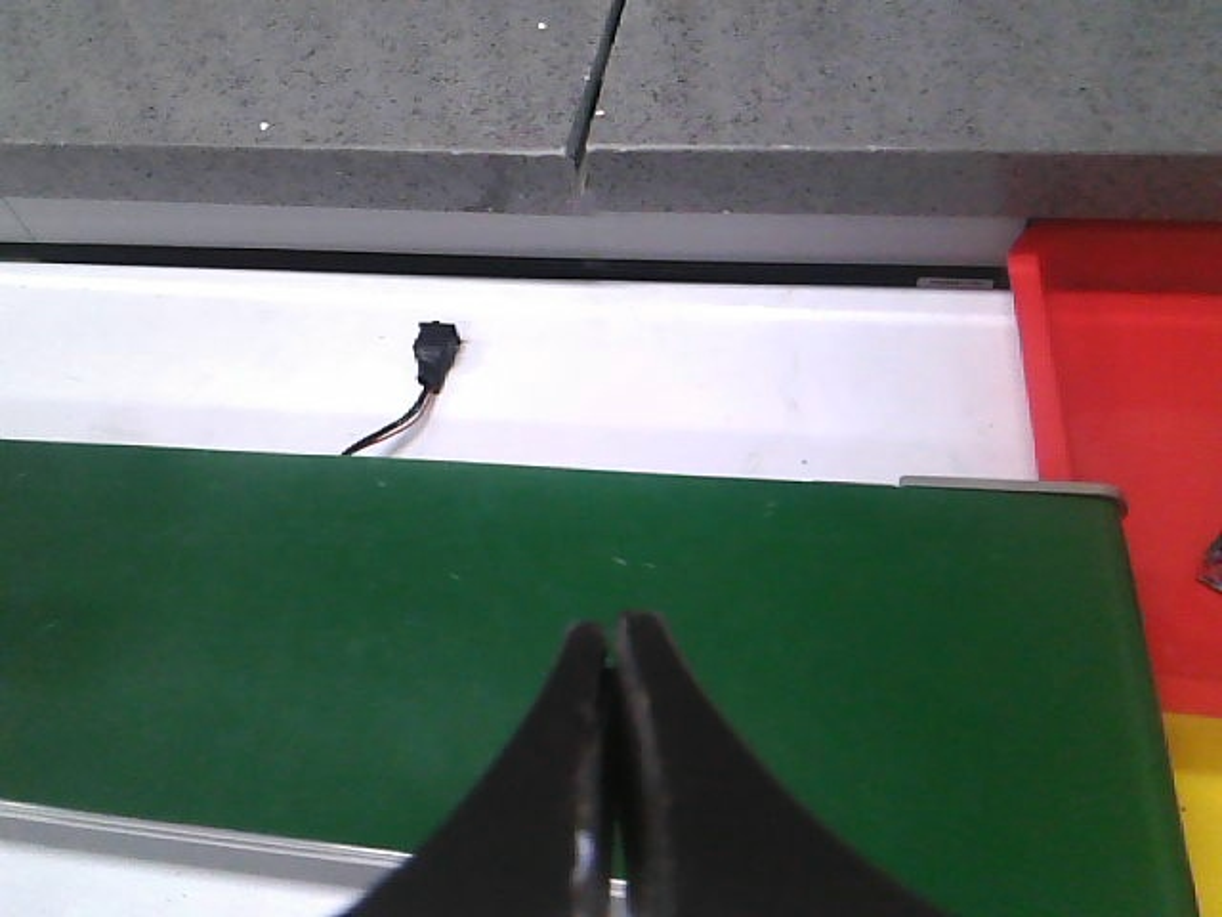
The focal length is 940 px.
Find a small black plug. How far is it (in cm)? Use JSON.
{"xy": [440, 342], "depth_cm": 50.5}
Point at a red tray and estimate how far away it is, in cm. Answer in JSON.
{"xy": [1117, 300], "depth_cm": 48.4}
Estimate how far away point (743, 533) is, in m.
0.351
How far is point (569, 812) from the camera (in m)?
0.073
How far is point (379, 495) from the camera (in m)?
0.379
